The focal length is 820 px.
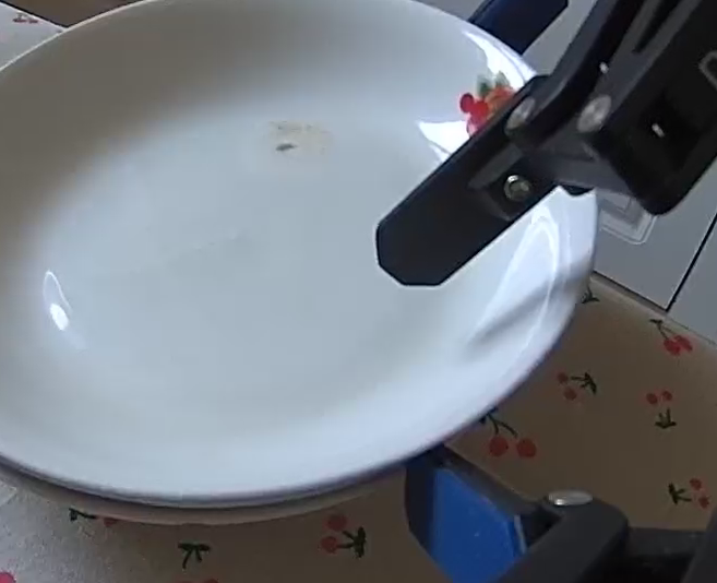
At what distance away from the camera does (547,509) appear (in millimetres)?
101

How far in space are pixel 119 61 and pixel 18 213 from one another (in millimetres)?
59

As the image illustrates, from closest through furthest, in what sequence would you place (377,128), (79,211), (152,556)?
(152,556) → (79,211) → (377,128)

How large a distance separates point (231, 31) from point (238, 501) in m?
0.155

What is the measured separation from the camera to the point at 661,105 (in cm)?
11.5

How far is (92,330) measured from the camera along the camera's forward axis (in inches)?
7.11

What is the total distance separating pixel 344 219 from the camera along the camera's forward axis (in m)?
0.206

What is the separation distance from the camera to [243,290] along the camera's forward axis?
193 millimetres

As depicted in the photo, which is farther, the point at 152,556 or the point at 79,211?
the point at 79,211

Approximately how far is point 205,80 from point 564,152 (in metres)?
0.134

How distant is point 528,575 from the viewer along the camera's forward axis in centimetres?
8.3

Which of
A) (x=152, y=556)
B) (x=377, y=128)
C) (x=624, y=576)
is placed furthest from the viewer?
(x=377, y=128)

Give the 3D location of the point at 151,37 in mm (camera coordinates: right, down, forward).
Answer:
(-60, -76, 229)

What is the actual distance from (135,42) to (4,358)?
0.110 m

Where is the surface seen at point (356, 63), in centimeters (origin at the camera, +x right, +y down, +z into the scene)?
(0.1, -6.6, 23.2)

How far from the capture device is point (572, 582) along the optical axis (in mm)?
81

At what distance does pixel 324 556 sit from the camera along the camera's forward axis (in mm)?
183

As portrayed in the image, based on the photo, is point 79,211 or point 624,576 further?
point 79,211

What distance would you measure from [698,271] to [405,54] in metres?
0.736

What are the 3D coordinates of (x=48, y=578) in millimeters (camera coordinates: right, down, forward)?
(-67, 66, 165)

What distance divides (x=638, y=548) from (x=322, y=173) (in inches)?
5.75

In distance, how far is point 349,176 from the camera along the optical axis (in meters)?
0.216
